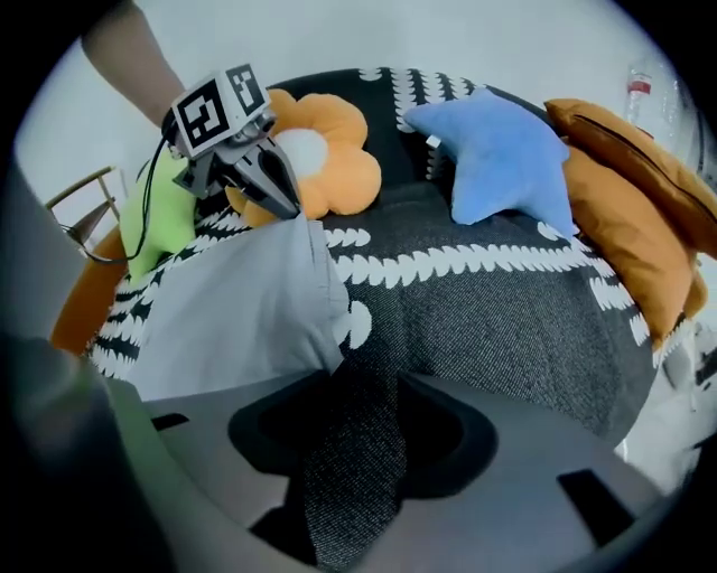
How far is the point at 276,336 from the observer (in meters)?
0.115

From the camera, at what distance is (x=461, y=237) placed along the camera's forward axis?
0.205 meters

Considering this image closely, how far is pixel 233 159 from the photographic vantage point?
12.4cm

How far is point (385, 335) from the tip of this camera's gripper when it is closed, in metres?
0.043

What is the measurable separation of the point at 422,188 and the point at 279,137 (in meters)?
0.310

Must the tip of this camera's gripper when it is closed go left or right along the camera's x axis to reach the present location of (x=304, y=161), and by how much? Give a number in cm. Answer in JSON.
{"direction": "left", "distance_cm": 9.5}

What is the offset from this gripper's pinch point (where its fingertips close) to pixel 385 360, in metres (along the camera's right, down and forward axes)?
(0.027, 0.006, 0.016)

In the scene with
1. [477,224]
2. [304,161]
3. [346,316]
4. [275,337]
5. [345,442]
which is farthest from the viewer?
[304,161]

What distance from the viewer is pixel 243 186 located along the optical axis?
0.156m

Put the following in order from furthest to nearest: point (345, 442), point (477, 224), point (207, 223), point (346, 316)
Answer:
point (207, 223)
point (477, 224)
point (346, 316)
point (345, 442)

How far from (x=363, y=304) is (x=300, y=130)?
343mm

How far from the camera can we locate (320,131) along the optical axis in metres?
0.249

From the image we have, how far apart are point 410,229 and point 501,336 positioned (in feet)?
0.578

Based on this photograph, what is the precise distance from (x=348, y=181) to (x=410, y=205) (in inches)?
4.64

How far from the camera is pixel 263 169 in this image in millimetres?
164

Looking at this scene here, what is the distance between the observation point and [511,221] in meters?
0.219

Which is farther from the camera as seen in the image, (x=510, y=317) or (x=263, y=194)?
(x=263, y=194)

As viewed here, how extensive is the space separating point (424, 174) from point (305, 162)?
10.66 inches

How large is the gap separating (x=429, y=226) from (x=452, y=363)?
0.628 feet

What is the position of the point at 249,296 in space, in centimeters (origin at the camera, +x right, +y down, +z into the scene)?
(-9.4, 1.0, 13.0)

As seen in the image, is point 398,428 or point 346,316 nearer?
point 398,428

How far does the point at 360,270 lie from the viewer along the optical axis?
0.618ft

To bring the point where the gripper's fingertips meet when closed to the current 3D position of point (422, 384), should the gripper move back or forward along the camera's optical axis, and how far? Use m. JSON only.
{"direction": "back", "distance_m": 0.028}

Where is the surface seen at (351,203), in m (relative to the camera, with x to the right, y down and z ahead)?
(-0.014, -0.140, 0.274)

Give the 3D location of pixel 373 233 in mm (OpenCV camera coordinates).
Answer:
(21, -75, 241)

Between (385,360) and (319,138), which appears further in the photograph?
(319,138)

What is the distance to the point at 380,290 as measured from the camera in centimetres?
16.8
